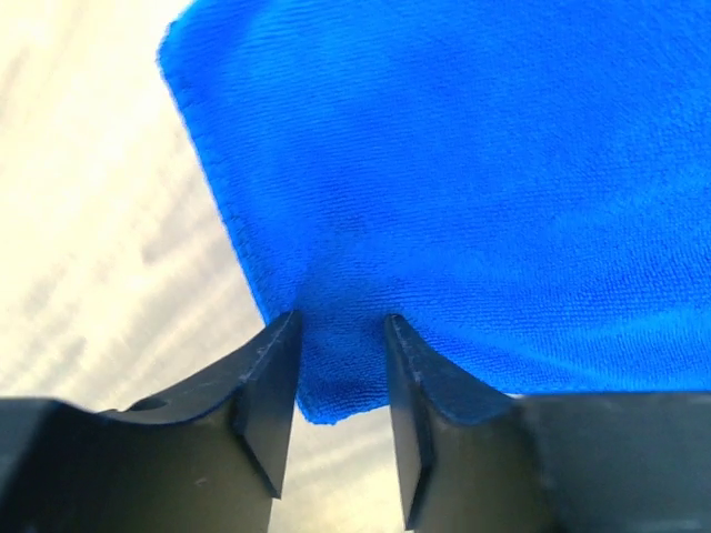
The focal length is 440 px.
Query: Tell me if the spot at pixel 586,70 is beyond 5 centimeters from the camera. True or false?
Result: true
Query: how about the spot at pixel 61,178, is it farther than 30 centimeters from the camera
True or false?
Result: false
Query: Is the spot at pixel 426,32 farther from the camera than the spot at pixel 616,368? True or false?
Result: false
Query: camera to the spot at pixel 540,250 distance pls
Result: about 12.7 centimeters
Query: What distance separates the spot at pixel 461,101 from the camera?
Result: about 11.7 centimeters
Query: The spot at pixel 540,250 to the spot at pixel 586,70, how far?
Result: about 4.8 centimeters
